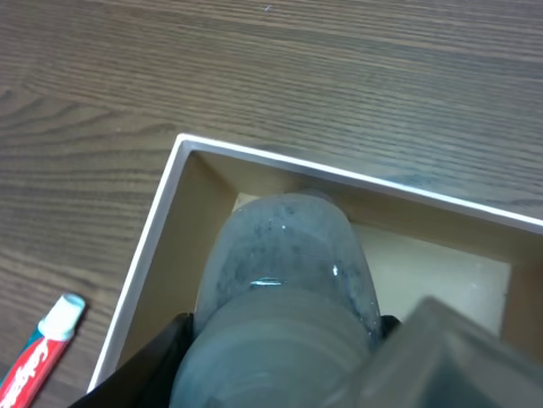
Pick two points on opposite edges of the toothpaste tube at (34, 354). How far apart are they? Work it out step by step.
True size ≈ 2.1 cm
Edges: (24, 347), (53, 366)
Apparent size = √((53 - 24)² + (366 - 347)²) = 35 px
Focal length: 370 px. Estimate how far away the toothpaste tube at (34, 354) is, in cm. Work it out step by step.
Distance from the camera = focal length · true size / apparent size = 370 · 2.1 / 35 = 22.2 cm
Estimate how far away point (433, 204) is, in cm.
16.3
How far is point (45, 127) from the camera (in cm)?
28.5
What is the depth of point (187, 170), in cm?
16.3
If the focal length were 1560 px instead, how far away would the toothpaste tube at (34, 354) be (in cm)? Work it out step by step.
Distance from the camera = focal length · true size / apparent size = 1560 · 2.1 / 35 = 93.6 cm
